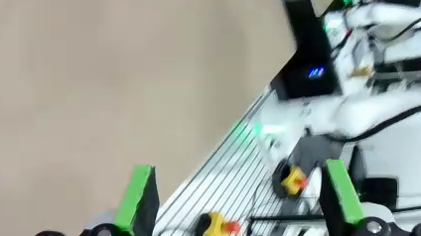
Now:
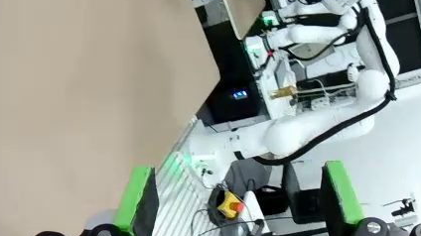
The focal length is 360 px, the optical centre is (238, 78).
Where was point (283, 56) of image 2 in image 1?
[362, 36]
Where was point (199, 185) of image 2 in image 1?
[265, 157]
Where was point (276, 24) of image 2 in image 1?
[356, 3]
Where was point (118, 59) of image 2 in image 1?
[195, 24]
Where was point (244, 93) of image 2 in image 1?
[321, 71]
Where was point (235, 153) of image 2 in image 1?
[305, 128]
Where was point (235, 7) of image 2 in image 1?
out of view
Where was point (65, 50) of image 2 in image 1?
[142, 12]
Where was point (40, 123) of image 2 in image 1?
[113, 81]
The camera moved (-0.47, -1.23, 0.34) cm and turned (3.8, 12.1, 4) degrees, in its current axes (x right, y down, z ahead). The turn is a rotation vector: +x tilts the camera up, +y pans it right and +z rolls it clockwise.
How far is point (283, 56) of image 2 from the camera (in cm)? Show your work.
Match in image 1: (362, 36)
Lens distortion: too large to triangulate
Depth by eye ≈ 283.7 cm
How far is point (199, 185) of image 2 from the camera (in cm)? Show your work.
Match in image 1: (265, 157)
Lens distortion: small
With the camera's turn undone = (265, 157) rotated by (-3.8, -12.1, -4) degrees = (195, 184)
Shift in x = 195 - 199 = -4 px, too small to triangulate
Depth by eye ≈ 123.7 cm
